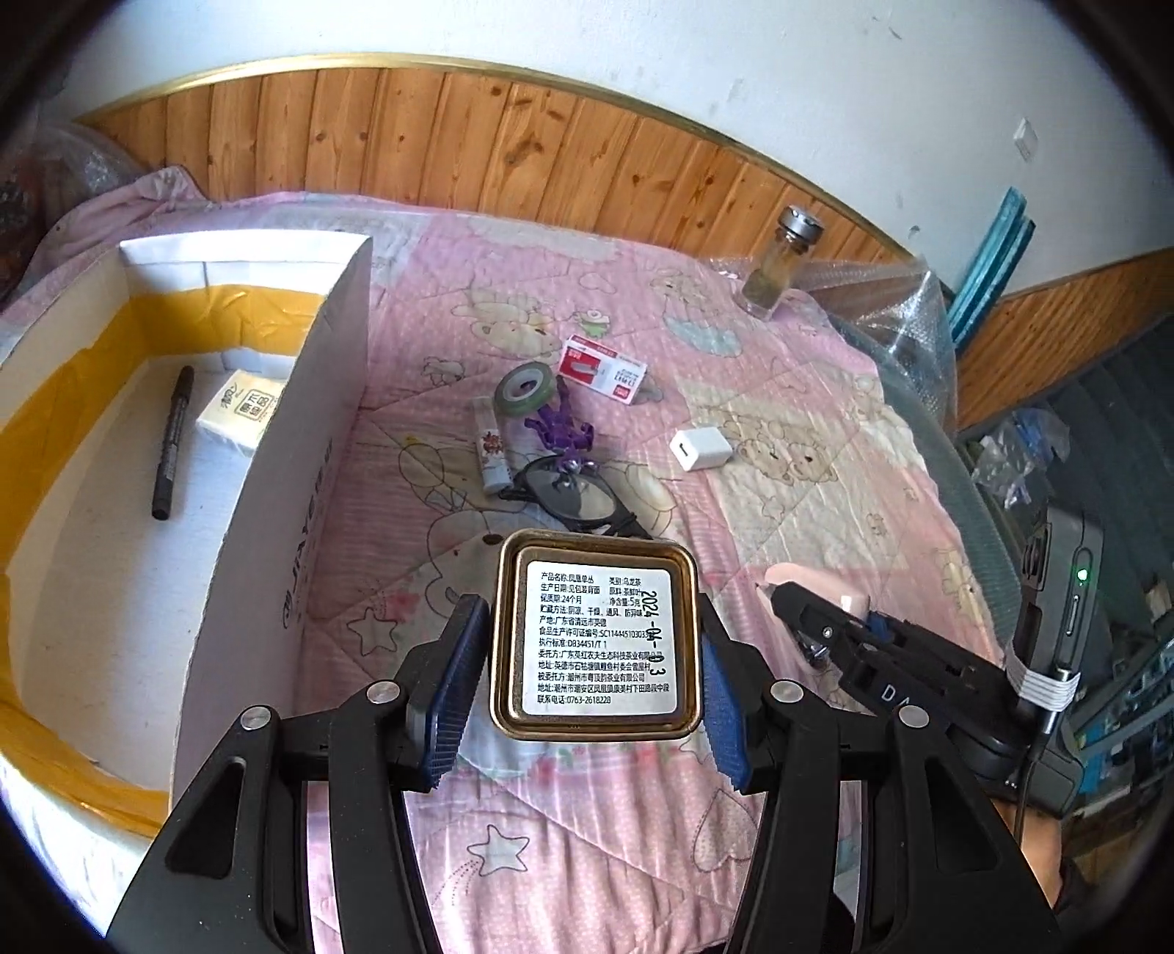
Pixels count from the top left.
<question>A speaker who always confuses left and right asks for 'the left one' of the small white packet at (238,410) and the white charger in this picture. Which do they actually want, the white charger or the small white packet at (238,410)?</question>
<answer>The white charger.</answer>
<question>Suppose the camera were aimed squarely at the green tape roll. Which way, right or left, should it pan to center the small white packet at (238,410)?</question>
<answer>Left.</answer>
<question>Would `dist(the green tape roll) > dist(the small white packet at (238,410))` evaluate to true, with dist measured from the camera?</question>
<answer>Yes.</answer>
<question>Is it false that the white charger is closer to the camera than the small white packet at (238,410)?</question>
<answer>Yes.</answer>
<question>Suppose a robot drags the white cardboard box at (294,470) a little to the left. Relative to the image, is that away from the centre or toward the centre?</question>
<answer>Away from the centre.</answer>
